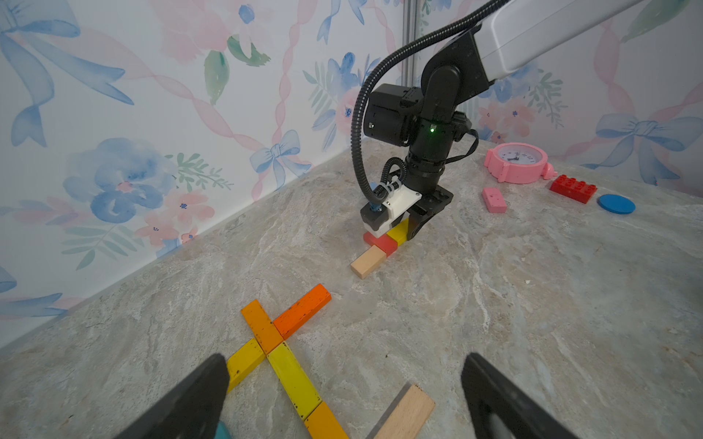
Relative to the gripper, how far over to the left or right is the flat-lying red rectangular wooden block at 316,299?
A) right by 5 centimeters
B) left by 5 centimeters
B
How long is a straight line from the fingertips to the yellow block at 306,400?
A) 24 centimeters
B) 11 centimeters
C) 5 centimeters
A
How far in the gripper's pointing direction does the bare wooden rectangular block at 367,262 lie beyond the fingertips?
A) 13 centimeters
B) 28 centimeters
B
On which side, left or right, of the fingers is the bare wooden rectangular block at 367,262?
A) left
B) right
B
